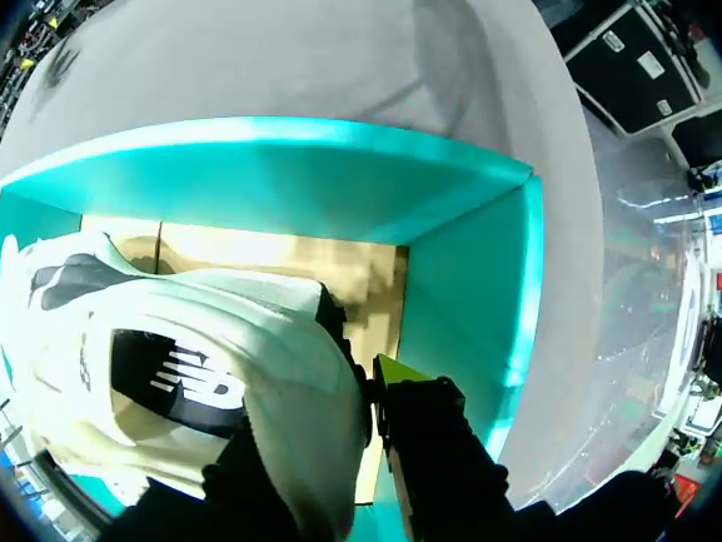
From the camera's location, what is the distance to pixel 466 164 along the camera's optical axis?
0.218ft

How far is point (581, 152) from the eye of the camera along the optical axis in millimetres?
236

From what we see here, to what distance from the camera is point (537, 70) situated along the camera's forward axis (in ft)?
0.75

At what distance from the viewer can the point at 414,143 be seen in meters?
0.06

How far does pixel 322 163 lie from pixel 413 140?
28mm

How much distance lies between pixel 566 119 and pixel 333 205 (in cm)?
35.9

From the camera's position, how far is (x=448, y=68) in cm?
21.3

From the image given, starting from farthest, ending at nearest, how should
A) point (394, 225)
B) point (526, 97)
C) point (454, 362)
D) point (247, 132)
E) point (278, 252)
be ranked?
point (526, 97) > point (278, 252) > point (394, 225) > point (454, 362) > point (247, 132)

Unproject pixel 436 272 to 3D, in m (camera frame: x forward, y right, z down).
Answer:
(0.142, 0.041, 0.001)

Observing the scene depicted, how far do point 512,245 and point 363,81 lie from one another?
21.8 cm

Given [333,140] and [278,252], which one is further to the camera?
[278,252]

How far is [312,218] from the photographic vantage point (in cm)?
14.2

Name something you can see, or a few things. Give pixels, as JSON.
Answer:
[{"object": "shoe", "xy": [188, 374]}]

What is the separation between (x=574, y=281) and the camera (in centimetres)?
23.2

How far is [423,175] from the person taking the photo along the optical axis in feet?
0.25

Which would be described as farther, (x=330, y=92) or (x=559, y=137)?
(x=559, y=137)

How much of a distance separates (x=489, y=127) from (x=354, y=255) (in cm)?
19.2

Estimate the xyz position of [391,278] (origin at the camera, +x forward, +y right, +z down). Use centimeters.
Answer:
(20.2, 2.3, 0.6)
